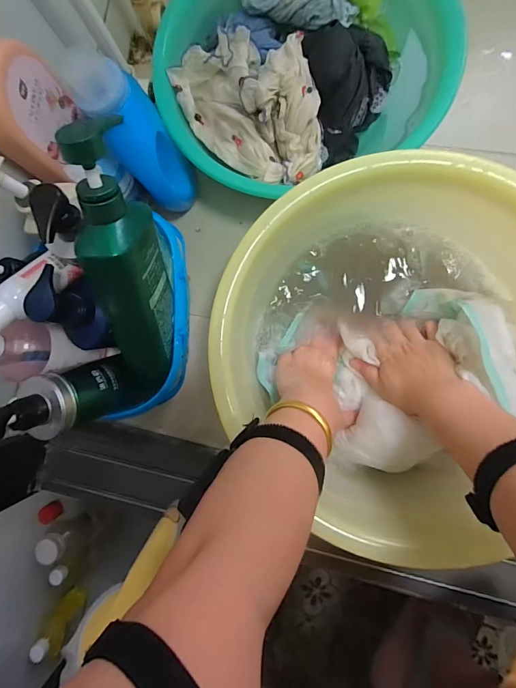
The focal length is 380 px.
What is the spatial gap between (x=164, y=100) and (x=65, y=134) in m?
0.270

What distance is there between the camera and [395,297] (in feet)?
1.588

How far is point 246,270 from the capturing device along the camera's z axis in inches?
15.52

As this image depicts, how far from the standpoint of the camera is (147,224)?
0.329 meters

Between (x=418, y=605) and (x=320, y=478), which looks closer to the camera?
(x=320, y=478)

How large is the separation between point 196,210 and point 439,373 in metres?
0.395

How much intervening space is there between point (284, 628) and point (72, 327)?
0.668 m

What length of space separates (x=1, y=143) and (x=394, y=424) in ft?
1.650

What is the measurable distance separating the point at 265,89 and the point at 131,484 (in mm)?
660

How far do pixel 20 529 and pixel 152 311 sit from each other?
0.458 meters

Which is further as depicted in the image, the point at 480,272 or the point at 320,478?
the point at 480,272

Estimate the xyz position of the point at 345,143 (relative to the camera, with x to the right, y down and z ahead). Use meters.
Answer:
(0.113, -0.264, 0.488)

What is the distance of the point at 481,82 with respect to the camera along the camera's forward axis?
55.2cm

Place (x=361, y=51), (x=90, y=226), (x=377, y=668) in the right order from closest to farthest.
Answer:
(x=90, y=226), (x=361, y=51), (x=377, y=668)

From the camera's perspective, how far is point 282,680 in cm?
71.5

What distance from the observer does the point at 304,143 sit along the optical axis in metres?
0.462

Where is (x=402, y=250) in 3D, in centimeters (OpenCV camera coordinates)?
(17.7, -11.7, 47.3)

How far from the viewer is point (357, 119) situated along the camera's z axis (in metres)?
0.472

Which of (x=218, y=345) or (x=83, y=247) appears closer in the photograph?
(x=83, y=247)

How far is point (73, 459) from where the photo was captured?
0.605 meters

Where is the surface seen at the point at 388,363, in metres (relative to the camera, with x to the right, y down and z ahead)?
(0.153, 0.021, 0.464)

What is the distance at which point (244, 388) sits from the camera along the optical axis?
42.7cm

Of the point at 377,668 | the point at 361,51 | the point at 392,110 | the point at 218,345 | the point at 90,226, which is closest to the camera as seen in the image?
the point at 90,226
